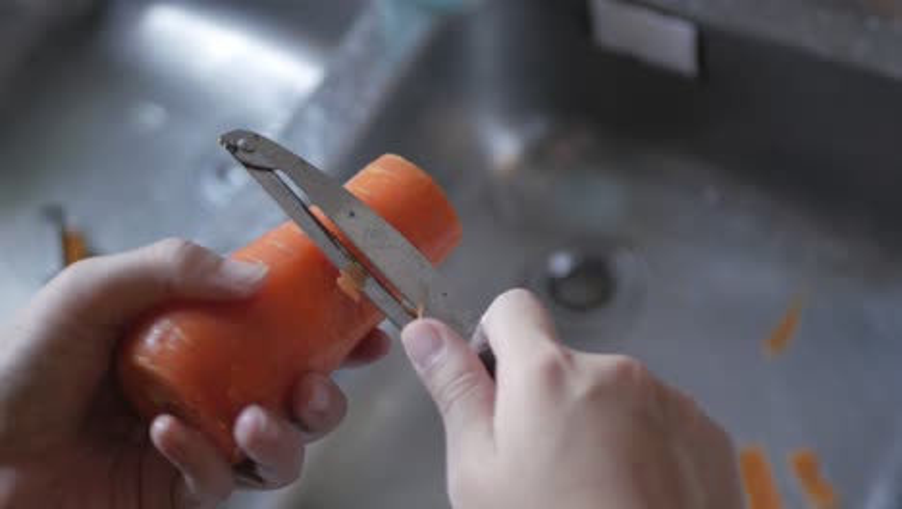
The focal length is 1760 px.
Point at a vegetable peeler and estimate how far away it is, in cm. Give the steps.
Pixel: (365, 236)
Edges: (230, 132), (494, 359)
Apparent span = sqrt((494 - 230)^2 + (359 - 132)^2) = 348 px
Real span ≈ 13.8 cm
Distance = focal length * real span / apparent span = 1760 * 13.8 / 348 = 69.8 cm
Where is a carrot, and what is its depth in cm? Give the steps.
Pixel: (276, 317)
Edges: (141, 413), (442, 193)
Apparent span = sqrt((442 - 141)^2 + (413 - 193)^2) = 373 px
Real span ≈ 14.7 cm
Distance = focal length * real span / apparent span = 1760 * 14.7 / 373 = 69.4 cm
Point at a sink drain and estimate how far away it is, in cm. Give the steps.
Pixel: (590, 290)
Edges: (532, 255), (636, 317)
Apparent span = sqrt((636 - 532)^2 + (317 - 255)^2) = 121 px
Real span ≈ 6.8 cm
Distance = focal length * real span / apparent span = 1760 * 6.8 / 121 = 98.9 cm
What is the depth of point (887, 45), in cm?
85.9
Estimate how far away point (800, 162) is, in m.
0.952
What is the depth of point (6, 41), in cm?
105.0
